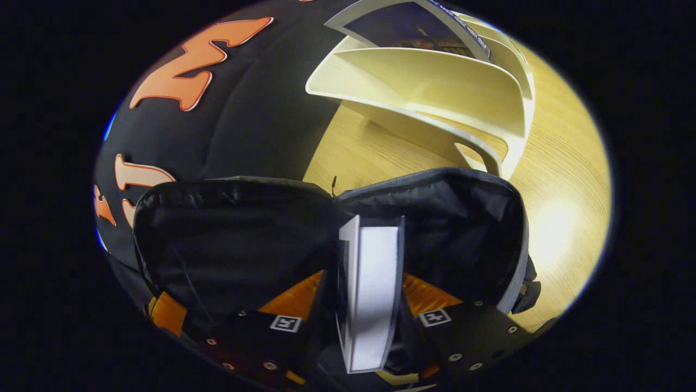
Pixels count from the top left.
If I'm looking through this camera, how far away is point (375, 305)?
Approximately 8.1 cm.

Which sits closer to the camera, point (372, 283) or point (215, 121), in this frame?
Point (372, 283).

Distance of the white book near (372, 293) from the lens?
Approximately 8.4 cm.

